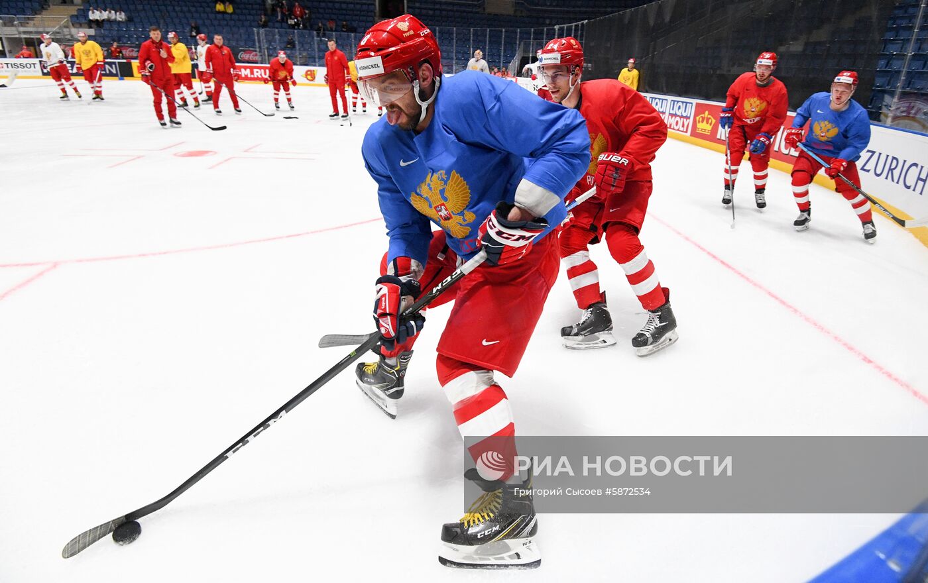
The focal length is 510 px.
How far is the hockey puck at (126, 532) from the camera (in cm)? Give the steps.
Edges: (112, 532), (141, 532)
True size ≈ 8.3 cm
Size in the image = 141 - 112 = 29 px
Depth = focal length · true size / size in the image = 510 · 8.3 / 29 = 146.0 cm
